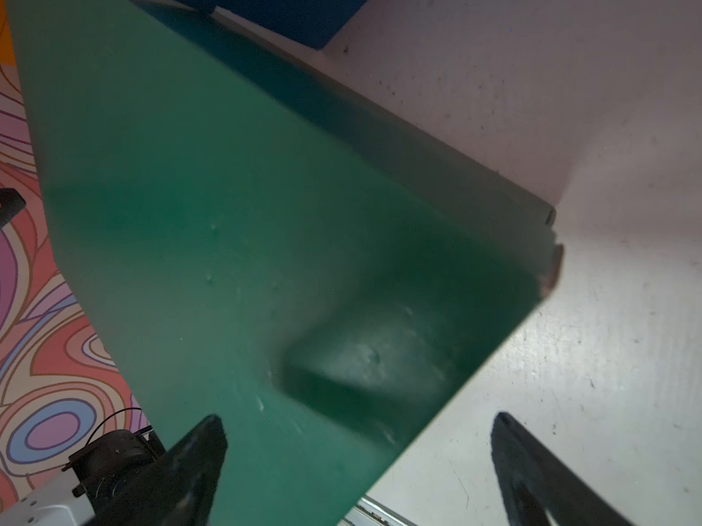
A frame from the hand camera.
How far away from the viewer does point <613, 228> sit? Tell me briefly.
The camera is 13.1 cm from point <613, 228>.

How far away from the viewer does point <622, 477> sit? Tell me briefly.
The camera is 14.9 cm from point <622, 477>.

How far away from the viewer does point <173, 303> sit? Tell me briefly.
The camera is 14.6 cm from point <173, 303>.

How far away from the viewer does point <50, 31> sit? Tell me briefly.
The camera is 16.8 cm from point <50, 31>.

How far away from the viewer does point <669, 126> sit? Tell me briefly.
The camera is 11.3 cm from point <669, 126>.

How far away from the viewer does point <417, 221> sit? Tell me briefly.
The camera is 6.5 cm from point <417, 221>.

depth of point <258, 204>
Tell me briefly.
Roughly 9.5 cm from the viewpoint.

